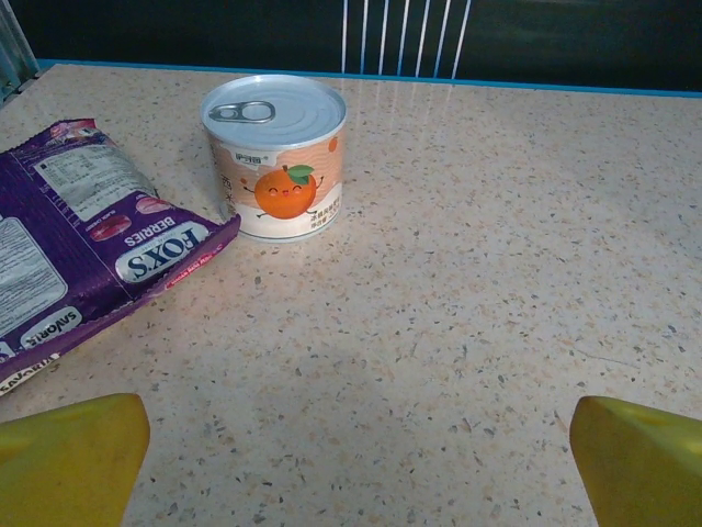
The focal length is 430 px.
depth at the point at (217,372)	7.3 inches
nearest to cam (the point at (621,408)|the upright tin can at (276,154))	the point at (621,408)
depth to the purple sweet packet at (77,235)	7.6 inches
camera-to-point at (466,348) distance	7.8 inches
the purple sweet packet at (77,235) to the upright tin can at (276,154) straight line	3.9 inches
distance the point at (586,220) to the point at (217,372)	9.3 inches
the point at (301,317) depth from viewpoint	8.1 inches
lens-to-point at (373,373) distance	7.4 inches
